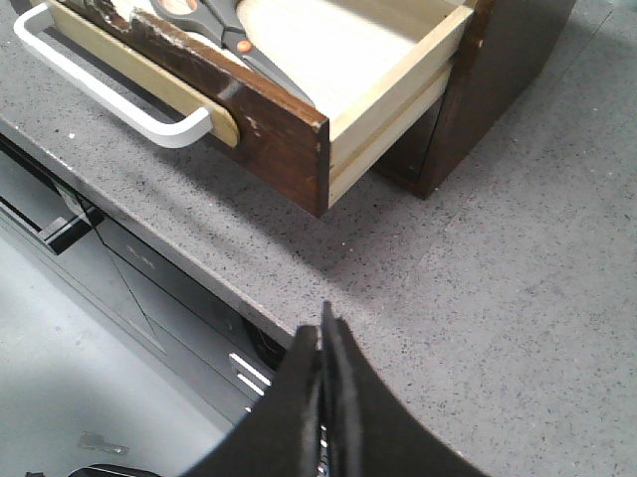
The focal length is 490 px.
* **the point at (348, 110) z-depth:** 257 millimeters.
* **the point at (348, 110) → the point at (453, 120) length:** 136 millimeters.
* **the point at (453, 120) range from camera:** 362 millimeters.
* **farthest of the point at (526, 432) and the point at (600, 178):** The point at (600, 178).
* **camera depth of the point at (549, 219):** 434 millimeters.
